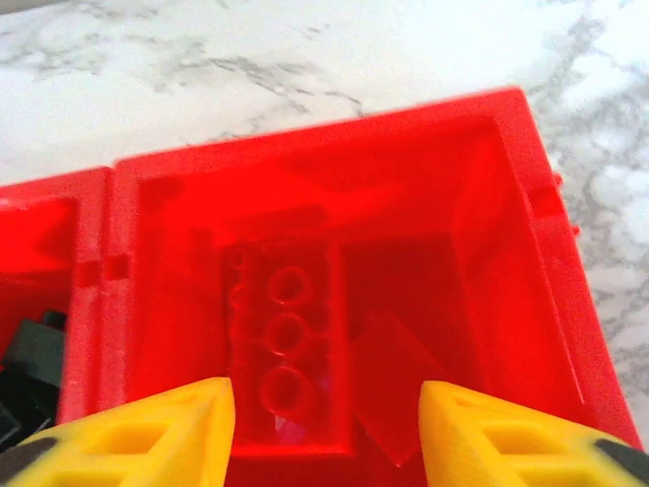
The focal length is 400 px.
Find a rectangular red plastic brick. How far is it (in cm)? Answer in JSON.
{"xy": [260, 254], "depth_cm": 16.1}
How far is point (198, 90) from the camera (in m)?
0.226
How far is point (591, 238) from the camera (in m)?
0.167
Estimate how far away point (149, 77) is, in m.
0.235
